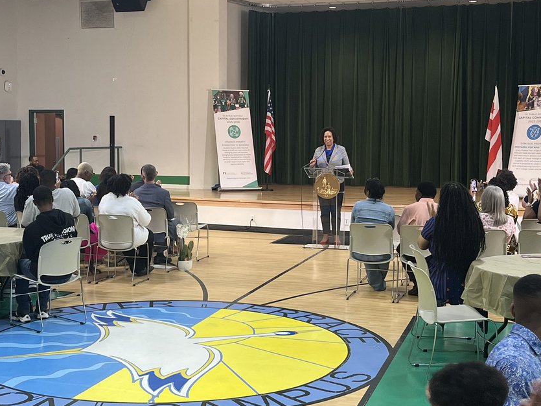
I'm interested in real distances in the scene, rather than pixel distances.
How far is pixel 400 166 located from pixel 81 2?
780cm

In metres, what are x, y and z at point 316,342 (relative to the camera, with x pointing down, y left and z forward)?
(1.11, -0.36, 6.03)

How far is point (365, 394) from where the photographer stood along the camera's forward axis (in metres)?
4.90

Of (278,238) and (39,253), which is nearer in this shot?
(39,253)

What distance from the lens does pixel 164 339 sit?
19.6 ft

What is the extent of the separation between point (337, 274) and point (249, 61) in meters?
8.80

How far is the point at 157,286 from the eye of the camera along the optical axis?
806 cm

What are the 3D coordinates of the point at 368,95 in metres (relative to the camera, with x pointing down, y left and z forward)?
(-2.40, -2.18, 16.71)

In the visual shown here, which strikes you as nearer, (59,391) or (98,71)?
(59,391)

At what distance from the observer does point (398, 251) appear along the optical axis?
788 cm

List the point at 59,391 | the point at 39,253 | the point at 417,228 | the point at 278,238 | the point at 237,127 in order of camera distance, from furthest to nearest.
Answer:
1. the point at 237,127
2. the point at 278,238
3. the point at 417,228
4. the point at 39,253
5. the point at 59,391

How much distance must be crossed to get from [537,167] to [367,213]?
550 cm

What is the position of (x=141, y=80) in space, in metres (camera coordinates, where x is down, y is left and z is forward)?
(-2.58, 2.72, 15.62)

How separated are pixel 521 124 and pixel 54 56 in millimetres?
9804

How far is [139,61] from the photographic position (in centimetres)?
1558

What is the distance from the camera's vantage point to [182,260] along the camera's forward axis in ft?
29.0

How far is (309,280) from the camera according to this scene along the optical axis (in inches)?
334

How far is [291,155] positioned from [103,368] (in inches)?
490

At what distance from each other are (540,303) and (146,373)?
3.08m

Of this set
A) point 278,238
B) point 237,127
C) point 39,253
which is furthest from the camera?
point 237,127

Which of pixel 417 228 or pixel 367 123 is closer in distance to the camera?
pixel 417 228

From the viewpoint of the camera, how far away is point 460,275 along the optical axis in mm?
5875

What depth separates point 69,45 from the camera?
1607 cm
